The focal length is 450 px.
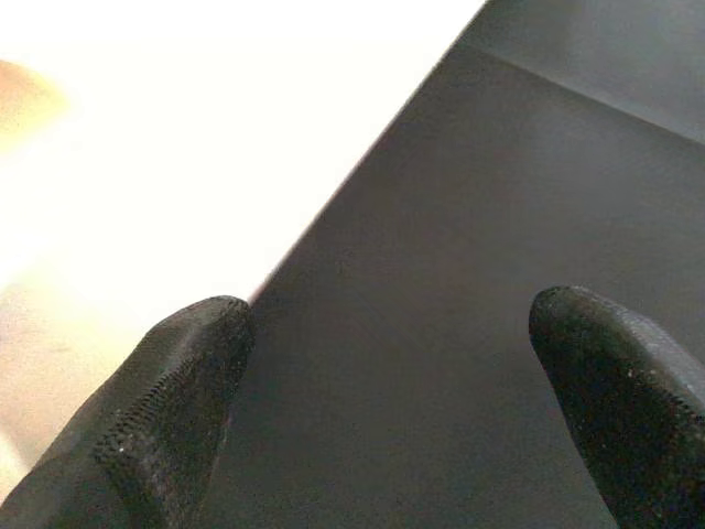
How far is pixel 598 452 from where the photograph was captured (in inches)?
2.94

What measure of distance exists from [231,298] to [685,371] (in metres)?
0.080

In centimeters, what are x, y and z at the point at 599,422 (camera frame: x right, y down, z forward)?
(4.1, 2.7, 7.5)

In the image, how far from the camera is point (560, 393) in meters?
0.087

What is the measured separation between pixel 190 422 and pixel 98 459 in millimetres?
15

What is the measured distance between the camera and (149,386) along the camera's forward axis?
2.51 inches

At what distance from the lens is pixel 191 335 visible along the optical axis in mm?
76

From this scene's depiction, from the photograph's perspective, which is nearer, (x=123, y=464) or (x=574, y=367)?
(x=123, y=464)

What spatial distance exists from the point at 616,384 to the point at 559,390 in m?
0.018

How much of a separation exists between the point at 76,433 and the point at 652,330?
0.284ft

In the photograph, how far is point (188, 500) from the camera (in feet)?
0.225

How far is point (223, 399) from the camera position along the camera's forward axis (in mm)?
82

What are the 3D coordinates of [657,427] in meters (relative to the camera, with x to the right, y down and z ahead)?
(0.042, 0.023, 0.062)

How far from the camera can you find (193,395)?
0.070 m

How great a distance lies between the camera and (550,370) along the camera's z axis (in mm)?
90

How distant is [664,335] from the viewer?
0.230 feet

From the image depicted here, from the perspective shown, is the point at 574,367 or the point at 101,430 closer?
the point at 101,430

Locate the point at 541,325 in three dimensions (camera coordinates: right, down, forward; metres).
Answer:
(0.039, 0.014, 0.093)
